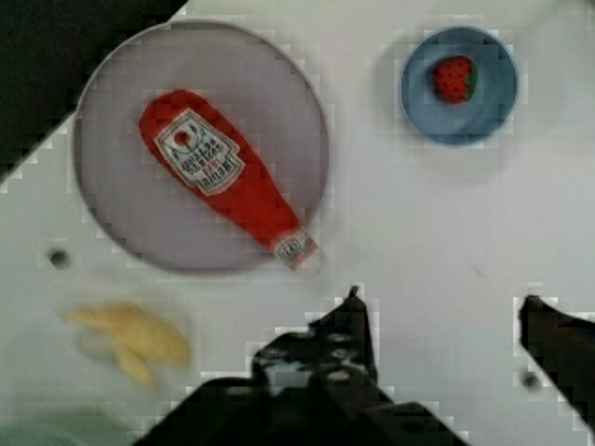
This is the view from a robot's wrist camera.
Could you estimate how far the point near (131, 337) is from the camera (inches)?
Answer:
22.0 inches.
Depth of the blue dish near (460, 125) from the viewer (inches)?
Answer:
21.0 inches.
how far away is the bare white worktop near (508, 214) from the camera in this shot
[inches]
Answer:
21.8 inches.
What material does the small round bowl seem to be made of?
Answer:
Probably plastic
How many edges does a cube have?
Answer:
A cube has twelve edges.
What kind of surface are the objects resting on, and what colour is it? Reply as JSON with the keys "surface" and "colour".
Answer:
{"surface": "tabletop", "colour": "white"}
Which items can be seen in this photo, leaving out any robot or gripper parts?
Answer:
Plate, ketchup bottle, blue bowl, strawberry, yellow object, greenish item
